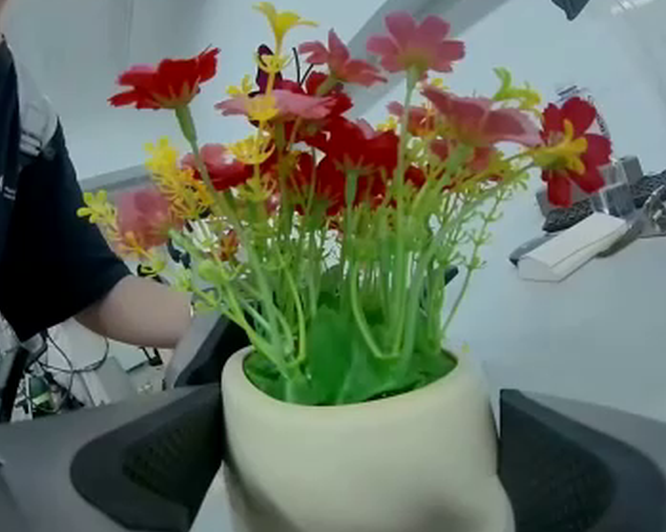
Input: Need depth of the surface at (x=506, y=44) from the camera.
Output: roughly 52.3 cm
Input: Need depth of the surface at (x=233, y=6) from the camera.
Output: roughly 114.8 cm
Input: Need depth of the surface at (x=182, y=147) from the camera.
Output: roughly 231.6 cm
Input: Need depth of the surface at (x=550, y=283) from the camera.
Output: roughly 25.6 cm
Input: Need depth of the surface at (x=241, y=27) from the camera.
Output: roughly 116.3 cm
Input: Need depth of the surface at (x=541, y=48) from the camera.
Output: roughly 46.7 cm
